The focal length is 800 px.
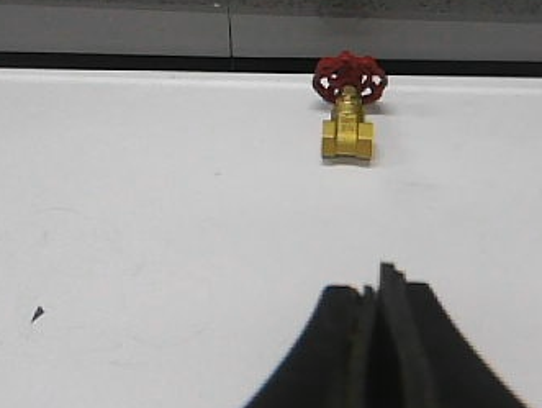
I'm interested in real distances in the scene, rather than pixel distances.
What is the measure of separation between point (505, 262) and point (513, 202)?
0.054 meters

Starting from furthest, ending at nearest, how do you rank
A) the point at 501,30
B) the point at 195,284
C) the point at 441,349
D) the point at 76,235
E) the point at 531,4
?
the point at 501,30, the point at 531,4, the point at 76,235, the point at 195,284, the point at 441,349

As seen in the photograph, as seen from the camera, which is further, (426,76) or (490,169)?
(426,76)

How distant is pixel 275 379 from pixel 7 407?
34.7cm

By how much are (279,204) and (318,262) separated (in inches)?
2.21

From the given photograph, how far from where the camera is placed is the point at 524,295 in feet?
1.456

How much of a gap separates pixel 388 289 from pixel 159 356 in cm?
31.9

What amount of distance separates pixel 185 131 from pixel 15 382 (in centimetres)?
20.8

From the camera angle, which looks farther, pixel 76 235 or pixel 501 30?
pixel 501 30

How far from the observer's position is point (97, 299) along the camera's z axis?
0.456 m

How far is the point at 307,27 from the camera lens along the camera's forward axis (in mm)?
594

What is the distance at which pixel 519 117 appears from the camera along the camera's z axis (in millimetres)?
564

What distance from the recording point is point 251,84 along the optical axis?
0.603 m

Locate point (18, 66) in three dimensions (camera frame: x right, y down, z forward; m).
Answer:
(-0.190, -0.106, 0.638)

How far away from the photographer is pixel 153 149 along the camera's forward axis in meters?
0.550

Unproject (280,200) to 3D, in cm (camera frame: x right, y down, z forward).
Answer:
(0.6, -0.2, 50.9)

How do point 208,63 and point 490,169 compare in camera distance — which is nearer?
point 490,169

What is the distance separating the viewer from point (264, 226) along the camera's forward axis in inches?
19.37

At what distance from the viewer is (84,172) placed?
0.533m

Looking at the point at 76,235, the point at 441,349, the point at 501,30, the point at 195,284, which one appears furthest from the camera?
the point at 501,30

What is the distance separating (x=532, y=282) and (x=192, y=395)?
19.8 centimetres

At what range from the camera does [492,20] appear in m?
0.577

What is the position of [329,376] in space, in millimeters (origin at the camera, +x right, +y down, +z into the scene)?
(7, 20, 94)
